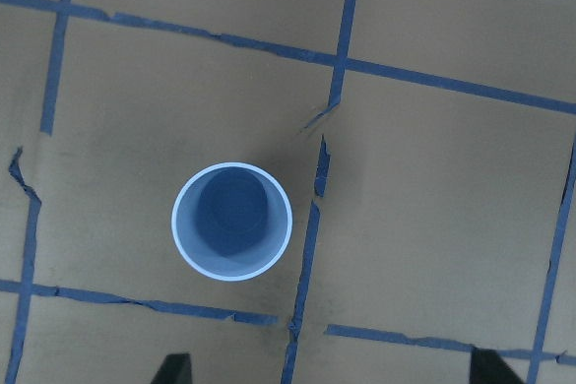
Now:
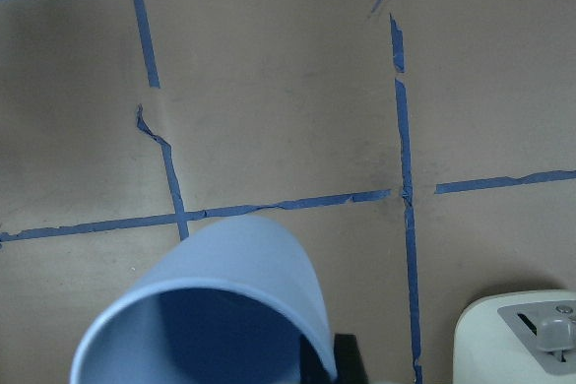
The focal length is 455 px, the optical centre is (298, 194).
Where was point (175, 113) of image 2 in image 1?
[59, 168]
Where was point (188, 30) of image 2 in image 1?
[104, 85]
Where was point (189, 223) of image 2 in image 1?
[34, 297]
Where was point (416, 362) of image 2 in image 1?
out of view
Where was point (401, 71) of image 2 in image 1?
[319, 195]
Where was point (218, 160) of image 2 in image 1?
[92, 233]
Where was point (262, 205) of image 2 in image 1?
[129, 298]
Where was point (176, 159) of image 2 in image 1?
[43, 219]
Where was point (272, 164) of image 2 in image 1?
[154, 255]
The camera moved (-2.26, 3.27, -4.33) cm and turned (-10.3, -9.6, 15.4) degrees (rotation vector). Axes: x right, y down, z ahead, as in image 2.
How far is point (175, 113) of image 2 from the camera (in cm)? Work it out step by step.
Match in image 1: (59, 168)
Lens distortion: small
Without the rotation = (59, 168) rotated by (10.3, 9.6, -15.4) degrees = (137, 142)
Parallax in x = 137 - 175 = -38 px
Pixels from centre = 137 - 298 = -161 px
Depth = (focal length * move right - pixels from centre * move ahead) / parallax = (455 * (-2.26) - (-161) * (-4.33)) / (-38) = (-1028.3 - 697.13) / (-38) = -1725.43 / (-38) = 45.4 cm
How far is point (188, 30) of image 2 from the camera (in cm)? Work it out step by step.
Match in image 1: (104, 85)
Lens distortion: small
Without the rotation = (104, 85) rotated by (10.3, 9.6, -15.4) degrees = (149, 51)
Parallax in x = 149 - 188 = -39 px
Pixels from centre = 149 - 298 = -149 px
Depth = (focal length * move right - pixels from centre * move ahead) / parallax = (455 * (-2.26) - (-149) * (-4.33)) / (-39) = (-1028.3 - 645.17) / (-39) = -1673.47 / (-39) = 42.9 cm
